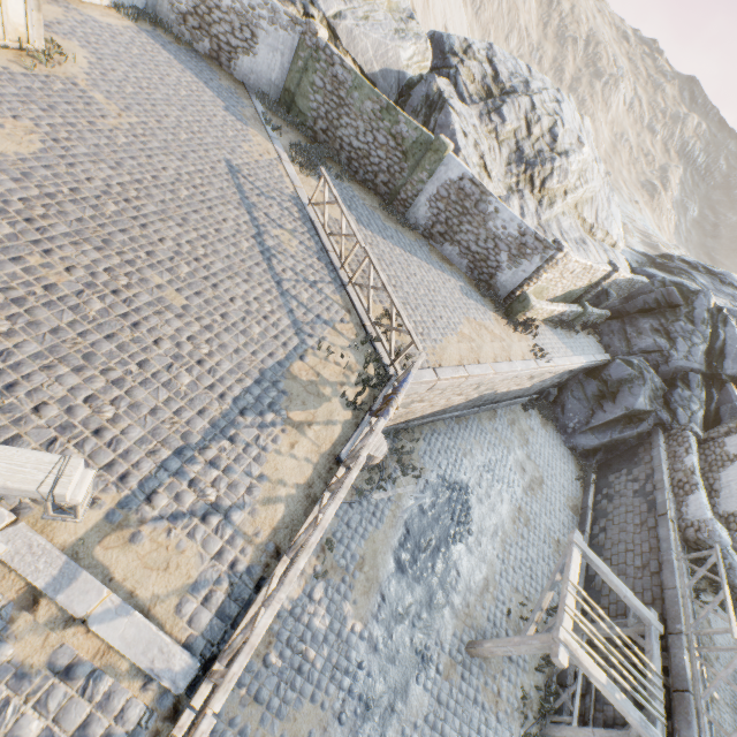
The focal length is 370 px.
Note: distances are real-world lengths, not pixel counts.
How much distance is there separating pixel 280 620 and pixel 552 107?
27885mm

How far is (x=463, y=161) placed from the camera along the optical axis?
50.8 feet

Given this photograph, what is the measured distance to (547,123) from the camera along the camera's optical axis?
20.4 meters

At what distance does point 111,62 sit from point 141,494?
518 inches

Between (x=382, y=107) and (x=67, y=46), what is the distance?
9707 millimetres

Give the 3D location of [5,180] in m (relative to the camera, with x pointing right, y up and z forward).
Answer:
(-6.84, 3.55, 6.94)

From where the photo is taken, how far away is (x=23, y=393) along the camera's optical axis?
5.19 metres

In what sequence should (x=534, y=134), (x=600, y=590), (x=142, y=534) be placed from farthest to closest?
(x=534, y=134), (x=600, y=590), (x=142, y=534)

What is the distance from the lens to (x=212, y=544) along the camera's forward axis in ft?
17.5

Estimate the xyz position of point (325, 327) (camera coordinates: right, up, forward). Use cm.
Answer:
(-109, 103, 927)

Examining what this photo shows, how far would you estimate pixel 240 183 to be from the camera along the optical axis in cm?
1093

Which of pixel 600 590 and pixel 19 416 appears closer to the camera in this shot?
pixel 19 416

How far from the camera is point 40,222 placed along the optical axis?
6.82 m

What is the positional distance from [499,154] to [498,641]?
66.2 ft

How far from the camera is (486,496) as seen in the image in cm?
1360

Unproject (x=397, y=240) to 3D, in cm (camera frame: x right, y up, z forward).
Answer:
(114, 500, 1434)

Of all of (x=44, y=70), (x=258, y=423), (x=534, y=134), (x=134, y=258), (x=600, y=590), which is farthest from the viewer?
(x=534, y=134)

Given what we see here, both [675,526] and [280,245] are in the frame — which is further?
[675,526]

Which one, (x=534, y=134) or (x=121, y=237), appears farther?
(x=534, y=134)

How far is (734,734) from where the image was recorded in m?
7.58

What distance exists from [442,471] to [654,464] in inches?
387

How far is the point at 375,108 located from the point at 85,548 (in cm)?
1583

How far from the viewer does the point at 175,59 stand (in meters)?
13.3
